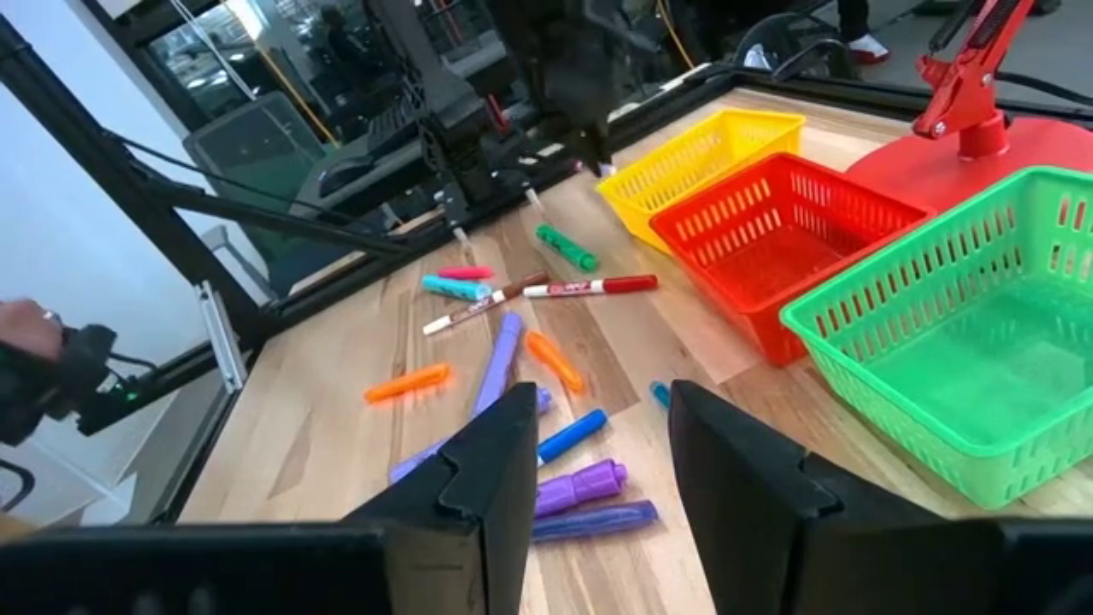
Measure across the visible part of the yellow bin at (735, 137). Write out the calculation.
Real size ≈ 15.6 cm
Edge pixels: (625, 224), (773, 113)
Apparent size = √((773 − 625)² + (224 − 113)²) = 185 px
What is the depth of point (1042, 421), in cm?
17.5
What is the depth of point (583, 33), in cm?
45.6
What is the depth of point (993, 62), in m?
0.31
